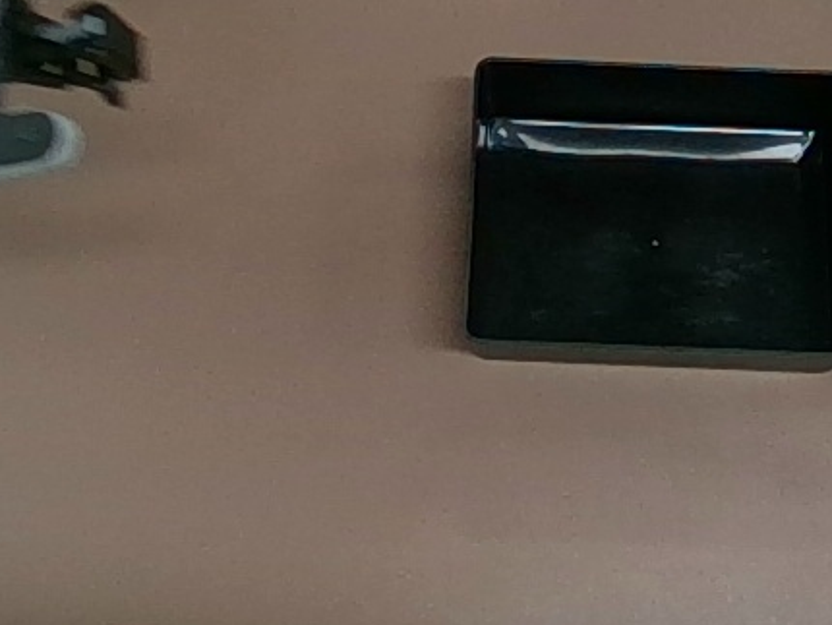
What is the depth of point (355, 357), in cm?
107.1
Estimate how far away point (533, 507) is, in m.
1.03
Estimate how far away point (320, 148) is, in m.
1.14
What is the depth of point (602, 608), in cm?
100.6
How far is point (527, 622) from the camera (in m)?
1.00
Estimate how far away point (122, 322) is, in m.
1.08
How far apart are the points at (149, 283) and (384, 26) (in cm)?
32.0
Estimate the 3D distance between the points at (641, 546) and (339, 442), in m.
0.26
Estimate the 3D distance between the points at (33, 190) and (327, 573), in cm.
42.7
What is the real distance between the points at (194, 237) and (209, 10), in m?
0.23
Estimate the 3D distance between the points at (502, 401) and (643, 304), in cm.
14.7
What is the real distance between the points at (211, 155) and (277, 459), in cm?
27.9
